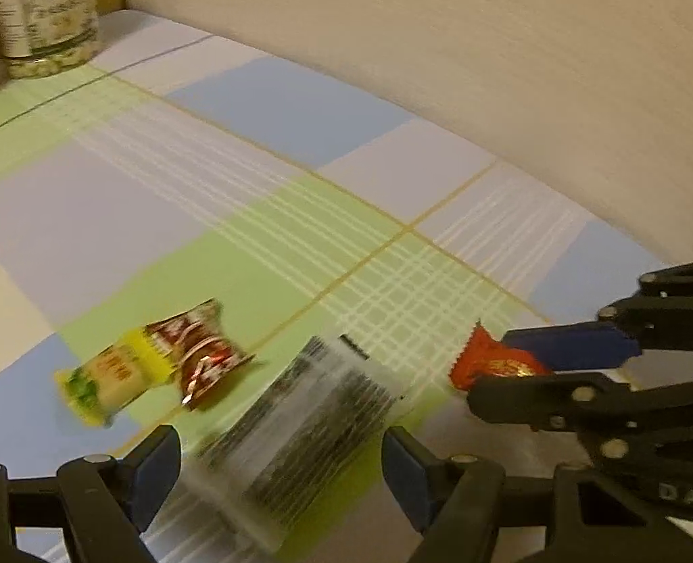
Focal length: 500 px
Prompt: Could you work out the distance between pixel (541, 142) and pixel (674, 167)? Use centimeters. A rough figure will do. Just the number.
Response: 10

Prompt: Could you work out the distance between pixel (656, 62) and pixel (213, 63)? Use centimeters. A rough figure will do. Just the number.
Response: 34

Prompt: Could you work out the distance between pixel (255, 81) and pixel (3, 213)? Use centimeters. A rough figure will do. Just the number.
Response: 22

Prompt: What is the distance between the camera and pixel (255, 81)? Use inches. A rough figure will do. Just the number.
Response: 15

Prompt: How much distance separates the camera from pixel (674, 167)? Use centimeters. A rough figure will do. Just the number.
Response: 27

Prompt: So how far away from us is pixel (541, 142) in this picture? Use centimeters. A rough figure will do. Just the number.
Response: 33

